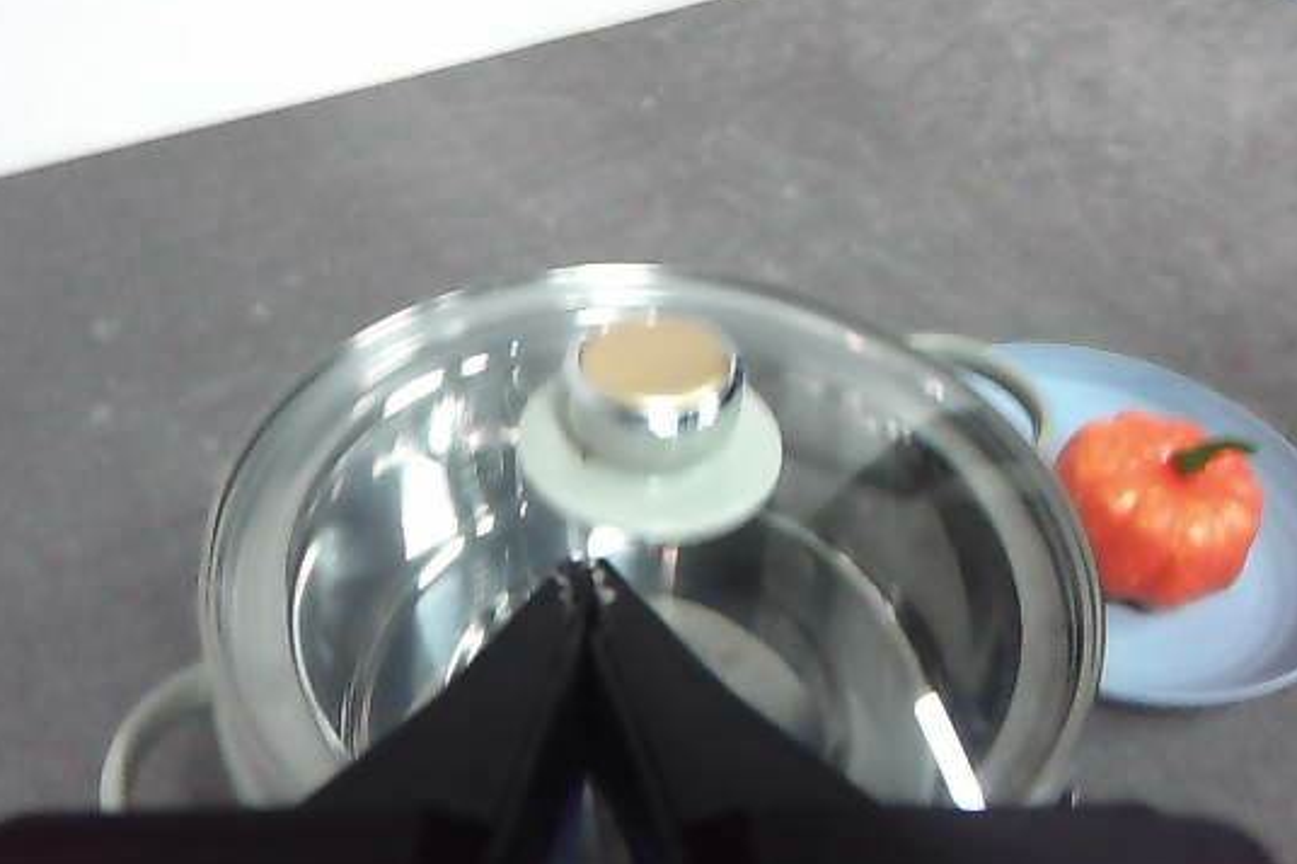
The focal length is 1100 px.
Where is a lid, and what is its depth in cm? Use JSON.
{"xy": [852, 540], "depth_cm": 38.0}
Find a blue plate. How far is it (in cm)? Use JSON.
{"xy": [1247, 640], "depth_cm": 43.9}
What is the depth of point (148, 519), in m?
0.500
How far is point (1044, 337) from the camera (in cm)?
58.8
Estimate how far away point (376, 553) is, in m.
0.350
